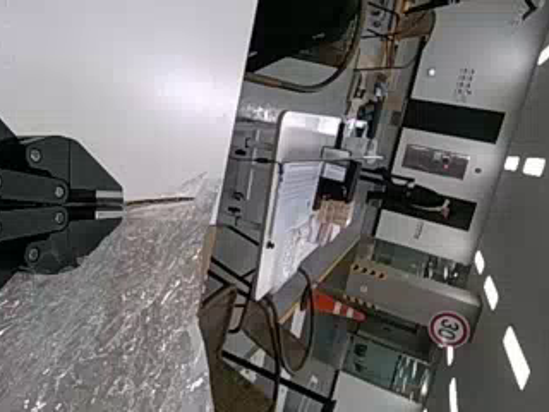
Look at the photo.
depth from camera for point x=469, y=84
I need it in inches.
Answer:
330.8 in from the camera.
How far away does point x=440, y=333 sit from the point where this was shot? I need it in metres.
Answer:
Around 4.536 m.
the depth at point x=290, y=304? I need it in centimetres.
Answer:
Around 482.5 cm.
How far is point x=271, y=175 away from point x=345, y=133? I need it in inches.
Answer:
The distance is about 21.9 in.
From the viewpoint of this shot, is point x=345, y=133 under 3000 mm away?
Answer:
Yes
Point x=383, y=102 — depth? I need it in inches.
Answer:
211.0 in, roughly.
